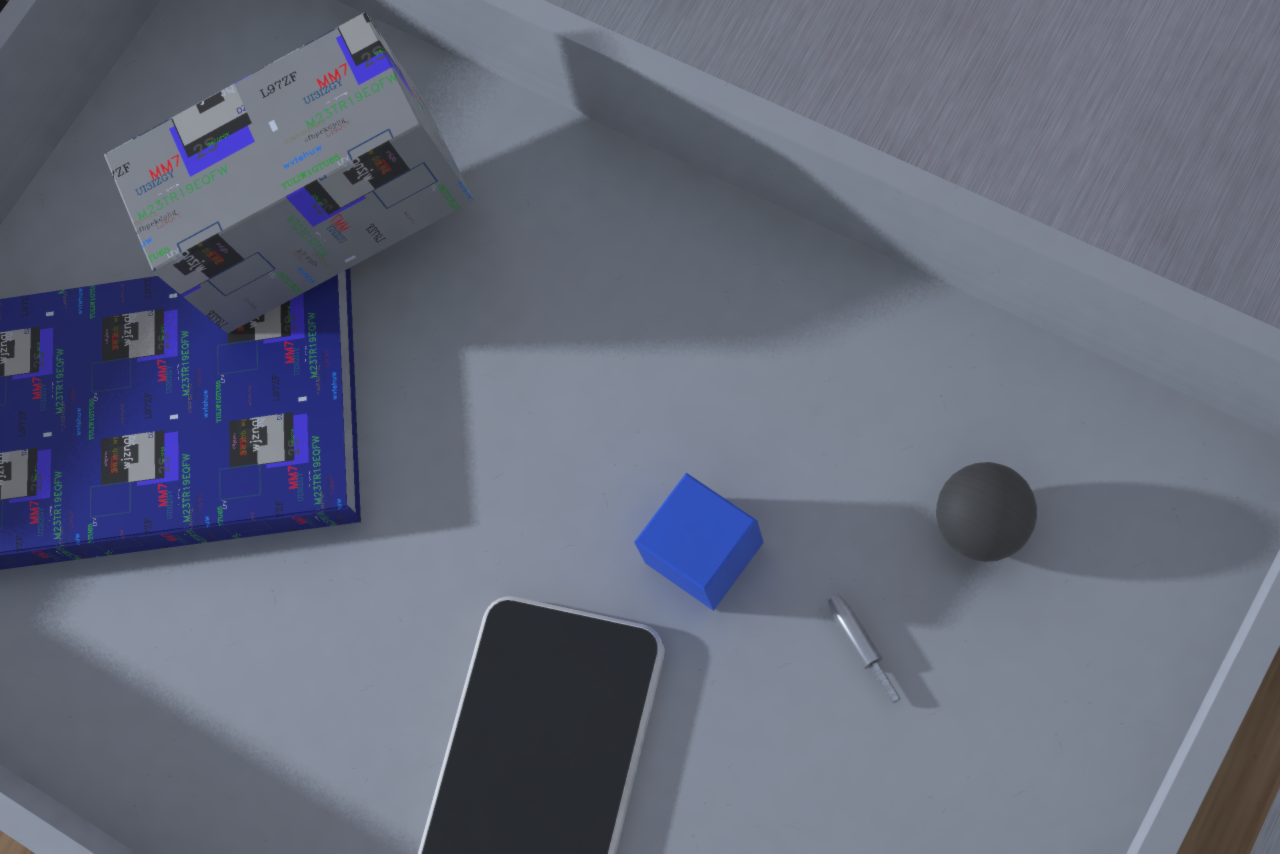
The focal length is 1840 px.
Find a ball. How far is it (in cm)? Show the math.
Location: (986, 511)
Opposite edges: (951, 476), (1021, 546)
Span in the image = sqrt((1021 - 951)**2 + (546 - 476)**2) = 99 px
True span ~ 3.9 cm
Distance from the camera = focal length * true span / span in the image = 1840 * 3.9 / 99 = 72.5 cm
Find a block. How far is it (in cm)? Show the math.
Location: (699, 541)
Opposite edges: (658, 510), (741, 571)
Span in the image = sqrt((741 - 658)**2 + (571 - 510)**2) = 103 px
True span ~ 4.3 cm
Distance from the camera = focal length * true span / span in the image = 1840 * 4.3 / 103 = 76.8 cm
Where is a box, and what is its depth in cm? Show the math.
Location: (288, 176)
Opposite edges: (233, 84), (336, 274)
Span in the image = sqrt((336 - 233)**2 + (274 - 84)**2) = 216 px
True span ~ 9.3 cm
Distance from the camera = focal length * true span / span in the image = 1840 * 9.3 / 216 = 79.2 cm
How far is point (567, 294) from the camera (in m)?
0.817
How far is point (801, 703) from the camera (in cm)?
74.3
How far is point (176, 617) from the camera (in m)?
0.793
